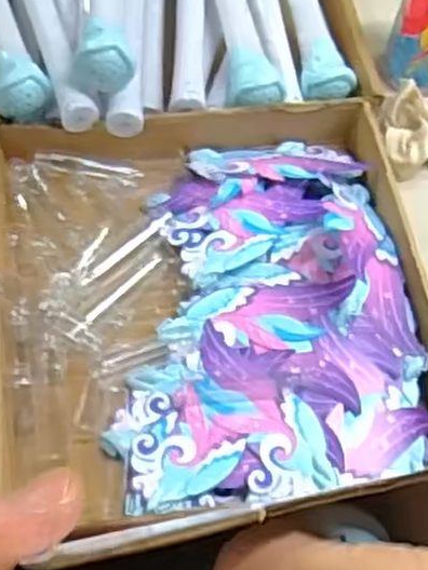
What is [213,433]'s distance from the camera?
2.059 feet

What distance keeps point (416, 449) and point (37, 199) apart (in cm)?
40.0

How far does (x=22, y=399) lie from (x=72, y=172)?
0.788 ft

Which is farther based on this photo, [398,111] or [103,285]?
[398,111]

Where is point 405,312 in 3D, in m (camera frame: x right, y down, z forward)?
(0.160, 0.024, 0.683)

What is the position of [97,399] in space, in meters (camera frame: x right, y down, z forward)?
(-0.093, 0.093, 0.630)

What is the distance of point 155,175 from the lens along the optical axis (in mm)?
774

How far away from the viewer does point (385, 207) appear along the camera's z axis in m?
0.734

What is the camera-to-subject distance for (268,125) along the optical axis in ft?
2.553

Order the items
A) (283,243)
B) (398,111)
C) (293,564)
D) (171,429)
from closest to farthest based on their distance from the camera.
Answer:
1. (293,564)
2. (171,429)
3. (283,243)
4. (398,111)

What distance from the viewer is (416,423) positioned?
25.35 inches

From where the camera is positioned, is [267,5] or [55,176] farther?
[267,5]

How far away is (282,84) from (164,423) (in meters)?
0.350

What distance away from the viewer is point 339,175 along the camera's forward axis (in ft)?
2.516

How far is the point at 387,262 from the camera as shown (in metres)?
0.709

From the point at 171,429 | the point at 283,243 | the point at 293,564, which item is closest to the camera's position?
the point at 293,564

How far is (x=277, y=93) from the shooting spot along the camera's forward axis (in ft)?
2.549

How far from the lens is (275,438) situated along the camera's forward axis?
2.032 feet

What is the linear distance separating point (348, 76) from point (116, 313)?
34.7 centimetres

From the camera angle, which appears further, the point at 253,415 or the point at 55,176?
the point at 55,176

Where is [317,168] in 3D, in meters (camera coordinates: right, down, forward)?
(0.094, -0.106, 0.747)

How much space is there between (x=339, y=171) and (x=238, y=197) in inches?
3.89

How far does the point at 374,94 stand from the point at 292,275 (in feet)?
0.697
